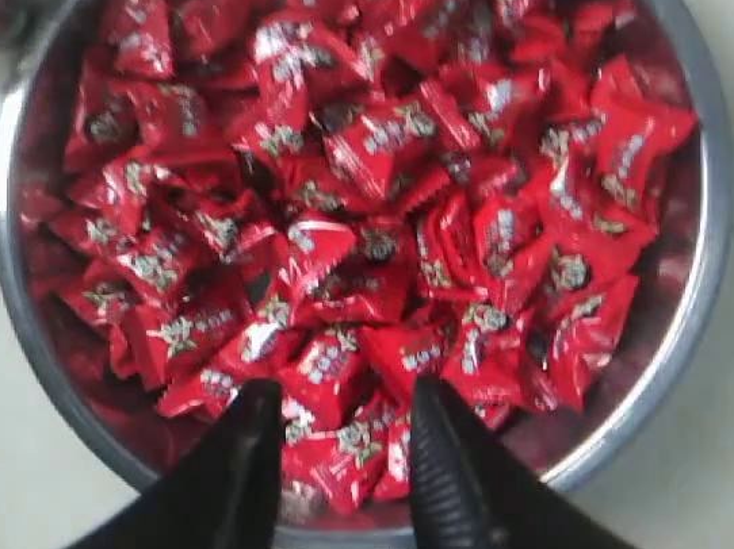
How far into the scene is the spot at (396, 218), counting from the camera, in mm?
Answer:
around 214 mm
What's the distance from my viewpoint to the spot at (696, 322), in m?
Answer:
around 0.189 m
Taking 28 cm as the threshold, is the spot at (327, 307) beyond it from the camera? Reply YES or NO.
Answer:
NO
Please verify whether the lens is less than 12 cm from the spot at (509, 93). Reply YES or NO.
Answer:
NO
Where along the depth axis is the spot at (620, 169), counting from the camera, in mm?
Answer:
around 200 mm
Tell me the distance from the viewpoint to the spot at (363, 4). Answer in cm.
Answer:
around 21.8 cm
